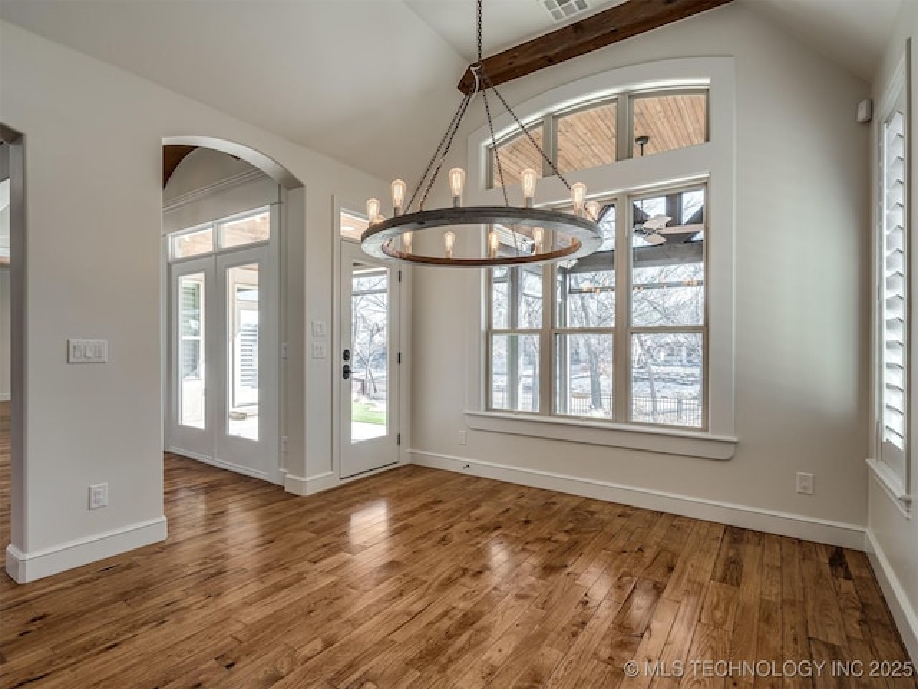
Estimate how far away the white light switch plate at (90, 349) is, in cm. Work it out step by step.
Edges: (67, 351), (108, 351)
True span ≈ 22.2 cm
Span in pixels = 108 − 67 = 41 px
Focal length ≈ 470 px
Distance from the camera = focal length × true span ÷ span in pixels = 470 × 22.2 ÷ 41 = 254.5 cm
